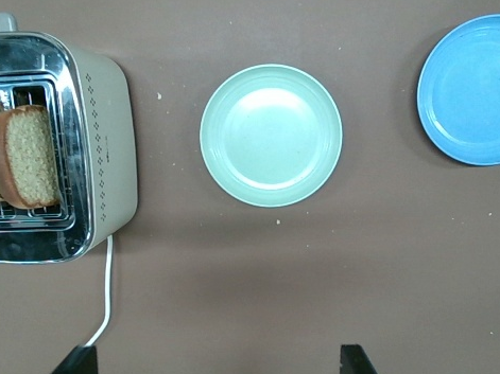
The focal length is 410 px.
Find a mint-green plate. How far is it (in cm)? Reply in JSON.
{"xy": [270, 134], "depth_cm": 59.0}
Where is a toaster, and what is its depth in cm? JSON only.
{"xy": [106, 120], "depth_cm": 49.4}
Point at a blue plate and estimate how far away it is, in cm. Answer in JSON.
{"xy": [495, 87], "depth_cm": 55.8}
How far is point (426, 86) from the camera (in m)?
0.557
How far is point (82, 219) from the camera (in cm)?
44.9
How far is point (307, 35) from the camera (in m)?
0.569
